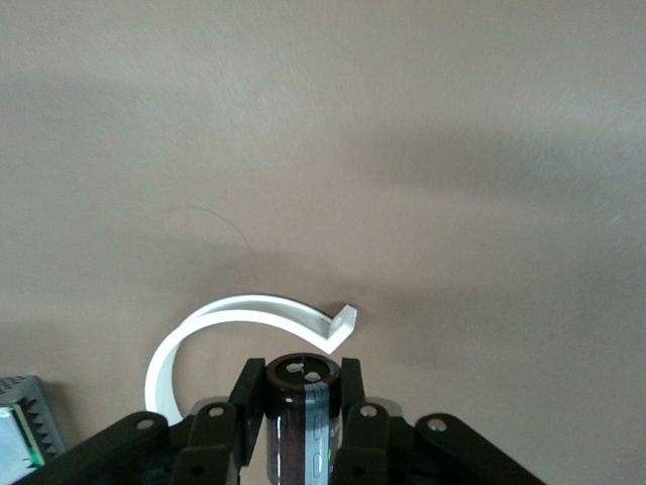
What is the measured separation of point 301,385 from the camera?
13.5 centimetres

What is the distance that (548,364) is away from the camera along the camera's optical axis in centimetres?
25.7

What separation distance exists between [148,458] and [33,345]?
26.7cm

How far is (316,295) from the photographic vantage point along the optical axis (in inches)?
10.30

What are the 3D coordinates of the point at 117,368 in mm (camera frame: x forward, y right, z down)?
(298, -160, 93)

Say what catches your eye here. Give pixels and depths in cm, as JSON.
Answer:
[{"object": "capacitor", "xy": [300, 419], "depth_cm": 13.3}]

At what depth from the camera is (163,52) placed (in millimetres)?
228

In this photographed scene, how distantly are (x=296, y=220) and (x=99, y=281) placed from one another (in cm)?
15.2

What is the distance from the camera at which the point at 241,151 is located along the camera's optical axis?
0.787 feet

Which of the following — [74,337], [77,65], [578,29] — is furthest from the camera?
[74,337]

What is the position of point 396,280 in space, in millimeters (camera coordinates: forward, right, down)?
(252, 45, 22)

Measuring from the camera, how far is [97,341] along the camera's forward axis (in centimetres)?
29.3

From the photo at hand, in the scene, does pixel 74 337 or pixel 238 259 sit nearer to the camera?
pixel 238 259

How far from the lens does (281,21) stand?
0.217 metres

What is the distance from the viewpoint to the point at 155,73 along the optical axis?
9.15 inches

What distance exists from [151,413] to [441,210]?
7.33 inches

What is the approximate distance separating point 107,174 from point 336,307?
0.571 feet

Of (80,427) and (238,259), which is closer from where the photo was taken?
(238,259)
